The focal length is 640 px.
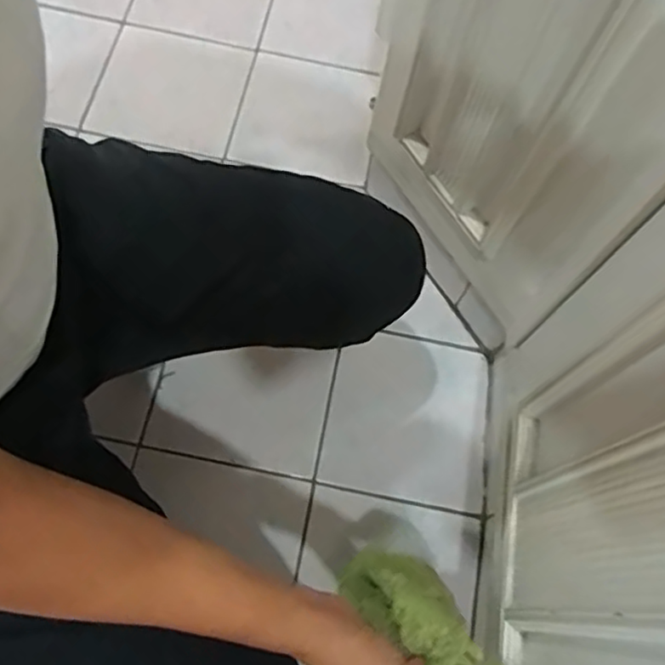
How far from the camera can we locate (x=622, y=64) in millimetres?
425

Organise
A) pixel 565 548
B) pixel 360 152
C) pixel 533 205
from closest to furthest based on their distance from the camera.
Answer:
pixel 565 548 → pixel 533 205 → pixel 360 152

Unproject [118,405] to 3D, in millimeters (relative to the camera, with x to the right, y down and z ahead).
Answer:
(-250, 85, 727)

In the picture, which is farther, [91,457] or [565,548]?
[91,457]

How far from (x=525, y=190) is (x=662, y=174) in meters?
0.136

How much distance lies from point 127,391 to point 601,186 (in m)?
0.536

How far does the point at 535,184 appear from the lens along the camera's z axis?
1.803ft

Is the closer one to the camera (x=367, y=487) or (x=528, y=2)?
(x=528, y=2)

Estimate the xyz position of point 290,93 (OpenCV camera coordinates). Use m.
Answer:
(-0.062, -0.343, 0.943)

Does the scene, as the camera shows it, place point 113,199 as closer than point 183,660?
No

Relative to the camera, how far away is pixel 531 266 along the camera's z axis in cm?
61.7

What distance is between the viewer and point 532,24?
0.473 m

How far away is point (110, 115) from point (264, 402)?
47.1 centimetres

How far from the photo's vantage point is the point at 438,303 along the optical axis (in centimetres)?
82.8

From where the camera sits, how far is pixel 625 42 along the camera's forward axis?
416 millimetres

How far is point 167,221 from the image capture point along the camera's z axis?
0.521 m

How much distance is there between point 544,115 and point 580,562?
324 mm

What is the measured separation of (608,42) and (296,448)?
488mm

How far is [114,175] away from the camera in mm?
521

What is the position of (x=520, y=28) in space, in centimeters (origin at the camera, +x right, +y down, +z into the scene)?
(13.5, -21.9, 48.5)

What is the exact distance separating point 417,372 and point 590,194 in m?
0.333

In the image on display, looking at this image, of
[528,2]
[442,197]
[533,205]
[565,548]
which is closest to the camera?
[565,548]

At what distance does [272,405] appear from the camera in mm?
743
